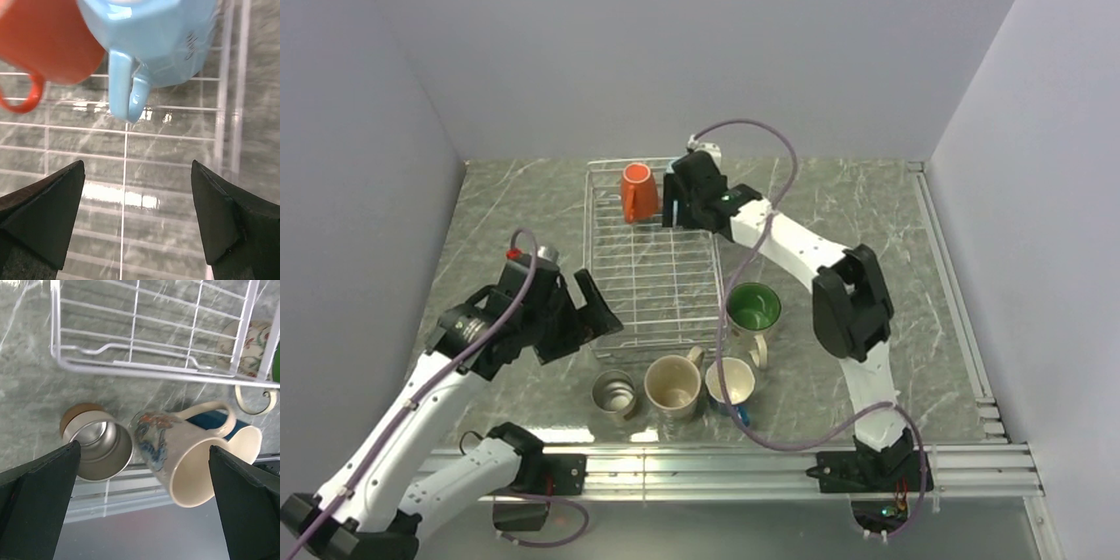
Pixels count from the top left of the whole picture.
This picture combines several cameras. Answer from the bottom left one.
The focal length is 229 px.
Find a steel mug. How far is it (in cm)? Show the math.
Location: (98, 446)
Endpoints: (82, 403), (113, 475)
Apparent span = sqrt((113 - 82)**2 + (475 - 403)**2) = 78 px
Physical span ~ 10.2 cm
Distance from the camera = focal length * physical span / apparent span = 229 * 10.2 / 78 = 29.9 cm
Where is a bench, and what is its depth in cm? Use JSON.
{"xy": [14, 367], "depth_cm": 25.4}
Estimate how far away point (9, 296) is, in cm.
23.1
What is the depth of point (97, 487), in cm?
36.6
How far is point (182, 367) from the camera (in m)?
0.365
